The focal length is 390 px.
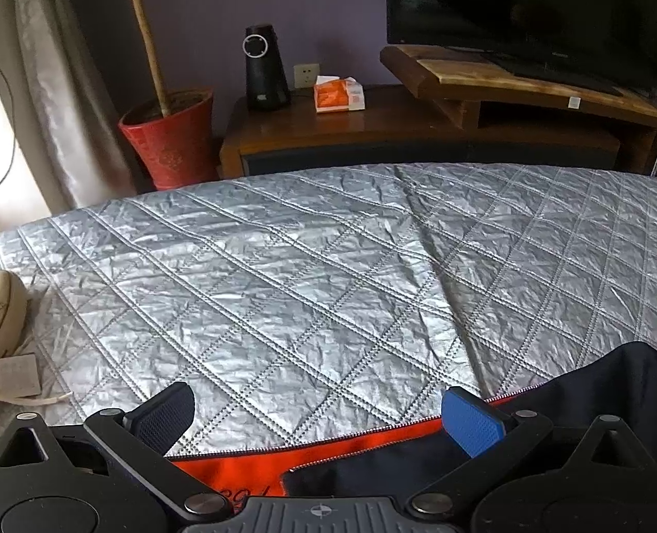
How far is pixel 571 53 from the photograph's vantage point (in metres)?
0.870

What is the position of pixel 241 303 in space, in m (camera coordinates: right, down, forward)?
(-0.076, 0.031, 0.328)

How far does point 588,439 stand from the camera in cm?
7.1

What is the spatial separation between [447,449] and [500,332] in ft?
0.395

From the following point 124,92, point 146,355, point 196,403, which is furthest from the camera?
point 124,92

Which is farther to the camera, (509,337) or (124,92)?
(124,92)

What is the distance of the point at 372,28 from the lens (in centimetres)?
108.2

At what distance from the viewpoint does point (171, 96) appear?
2.999ft

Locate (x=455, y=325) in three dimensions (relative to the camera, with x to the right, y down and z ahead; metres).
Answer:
(0.102, 0.046, 0.295)

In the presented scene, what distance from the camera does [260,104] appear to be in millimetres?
1009

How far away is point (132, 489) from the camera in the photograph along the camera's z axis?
0.185 ft

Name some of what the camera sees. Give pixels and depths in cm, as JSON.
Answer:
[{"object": "glossy dark wooden cabinet", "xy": [400, 125], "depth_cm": 90.8}]

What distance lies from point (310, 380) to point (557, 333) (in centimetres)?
21.1

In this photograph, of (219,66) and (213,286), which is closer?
(213,286)

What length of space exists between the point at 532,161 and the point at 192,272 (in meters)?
0.908

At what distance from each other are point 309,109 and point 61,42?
0.716 meters

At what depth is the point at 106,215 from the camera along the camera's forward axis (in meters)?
0.455

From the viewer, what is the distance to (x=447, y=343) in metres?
0.285
